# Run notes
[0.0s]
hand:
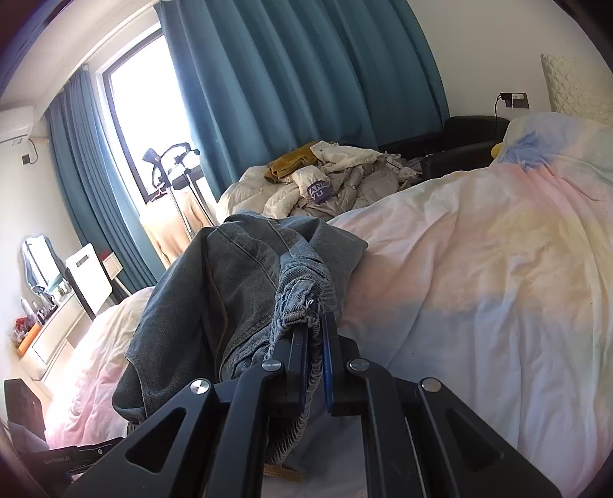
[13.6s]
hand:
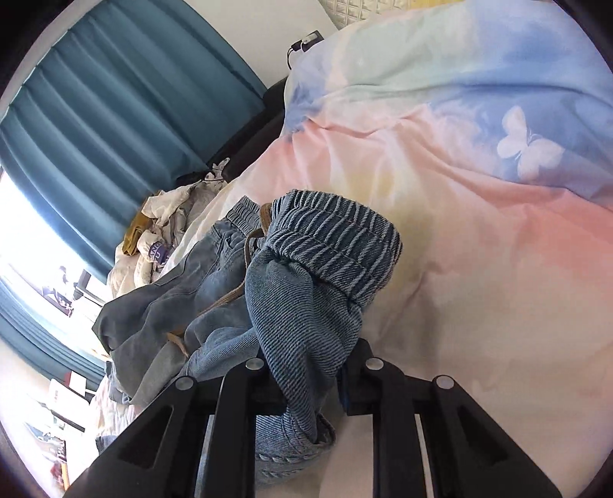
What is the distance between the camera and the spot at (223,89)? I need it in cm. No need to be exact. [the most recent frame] 117 centimeters.
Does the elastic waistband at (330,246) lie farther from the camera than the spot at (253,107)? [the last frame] No.
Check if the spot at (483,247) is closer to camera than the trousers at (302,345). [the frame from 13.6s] No.
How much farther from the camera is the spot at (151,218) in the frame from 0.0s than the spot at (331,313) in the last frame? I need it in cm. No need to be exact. 98 centimeters.
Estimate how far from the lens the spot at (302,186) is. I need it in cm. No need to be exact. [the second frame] 37 centimeters.
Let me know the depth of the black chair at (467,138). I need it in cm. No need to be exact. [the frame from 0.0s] 109 centimeters.
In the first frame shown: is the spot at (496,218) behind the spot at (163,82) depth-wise No.
